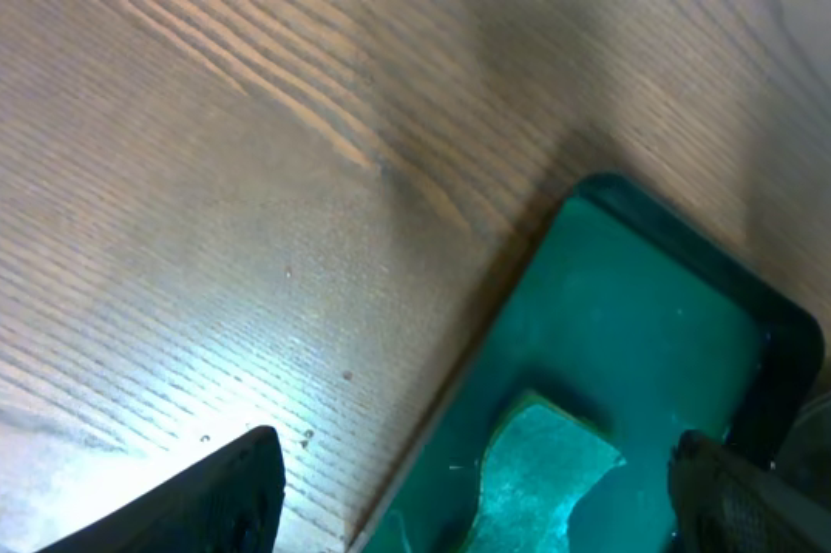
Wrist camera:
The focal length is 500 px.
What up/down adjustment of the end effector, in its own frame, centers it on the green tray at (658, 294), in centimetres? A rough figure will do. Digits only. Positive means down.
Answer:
7
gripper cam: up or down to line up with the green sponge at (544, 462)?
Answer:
down
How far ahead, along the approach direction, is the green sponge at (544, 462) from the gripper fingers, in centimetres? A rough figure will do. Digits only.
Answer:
13
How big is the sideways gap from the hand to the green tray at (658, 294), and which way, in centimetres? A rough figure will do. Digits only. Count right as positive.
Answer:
11
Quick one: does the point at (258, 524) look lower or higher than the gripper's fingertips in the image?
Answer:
lower
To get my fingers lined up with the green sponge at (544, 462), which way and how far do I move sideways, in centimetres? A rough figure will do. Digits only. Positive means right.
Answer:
4
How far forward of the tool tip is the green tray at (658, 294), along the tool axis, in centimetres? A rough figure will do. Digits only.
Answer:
21
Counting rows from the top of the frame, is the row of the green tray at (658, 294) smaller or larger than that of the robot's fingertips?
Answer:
smaller
